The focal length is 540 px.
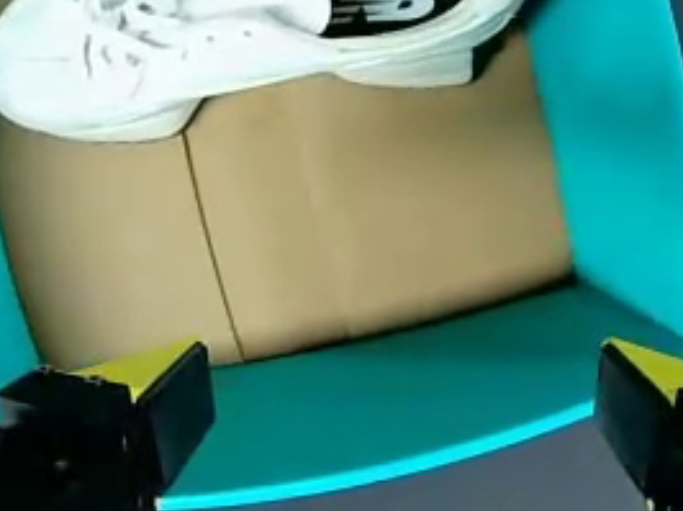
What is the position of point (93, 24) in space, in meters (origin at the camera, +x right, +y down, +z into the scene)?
(-0.111, -0.094, 0.201)

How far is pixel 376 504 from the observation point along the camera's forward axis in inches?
14.13

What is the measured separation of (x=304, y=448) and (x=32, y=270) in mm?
215

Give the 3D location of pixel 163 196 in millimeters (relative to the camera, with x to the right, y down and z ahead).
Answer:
(-104, -31, 302)

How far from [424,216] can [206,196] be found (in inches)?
4.96

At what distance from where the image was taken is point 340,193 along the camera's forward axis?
0.996 ft

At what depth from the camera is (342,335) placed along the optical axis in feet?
1.06

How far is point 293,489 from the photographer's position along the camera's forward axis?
0.20 metres

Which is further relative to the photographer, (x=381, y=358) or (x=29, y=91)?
(x=381, y=358)

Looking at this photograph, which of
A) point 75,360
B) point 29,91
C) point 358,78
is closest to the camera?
point 29,91

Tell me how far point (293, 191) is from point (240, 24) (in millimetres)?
132

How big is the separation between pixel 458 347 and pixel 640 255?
105mm

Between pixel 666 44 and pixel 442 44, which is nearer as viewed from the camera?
pixel 666 44

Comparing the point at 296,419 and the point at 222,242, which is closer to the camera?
the point at 296,419

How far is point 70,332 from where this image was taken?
0.32 m

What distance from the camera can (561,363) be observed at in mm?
229

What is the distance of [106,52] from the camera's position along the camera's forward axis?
20.7 cm

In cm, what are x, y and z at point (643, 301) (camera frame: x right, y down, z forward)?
(14.7, 2.8, 23.7)

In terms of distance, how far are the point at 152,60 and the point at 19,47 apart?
9.0 cm

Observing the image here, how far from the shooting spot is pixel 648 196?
210 millimetres

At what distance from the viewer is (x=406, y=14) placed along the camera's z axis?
241mm

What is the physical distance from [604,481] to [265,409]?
11.05 inches

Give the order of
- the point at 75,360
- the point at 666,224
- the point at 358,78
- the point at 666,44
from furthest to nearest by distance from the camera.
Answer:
the point at 75,360
the point at 358,78
the point at 666,224
the point at 666,44
